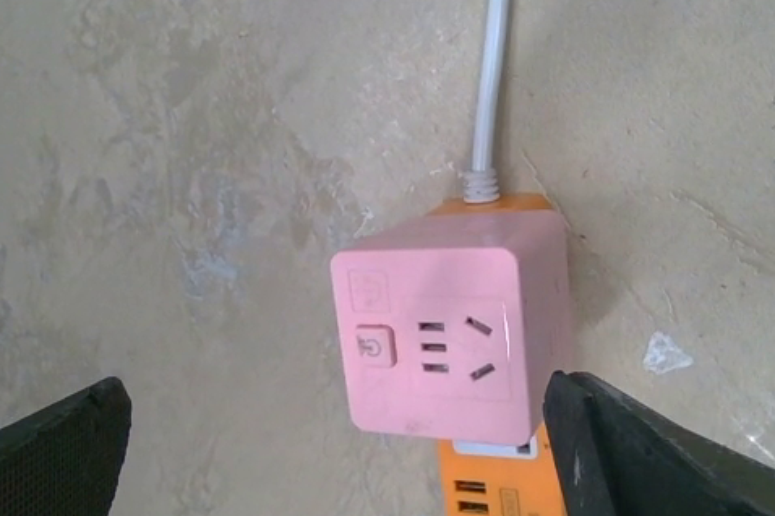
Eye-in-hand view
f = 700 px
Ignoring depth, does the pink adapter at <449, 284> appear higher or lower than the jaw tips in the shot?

higher

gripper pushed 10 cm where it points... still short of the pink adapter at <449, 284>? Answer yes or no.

no

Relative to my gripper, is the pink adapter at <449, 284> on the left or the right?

right

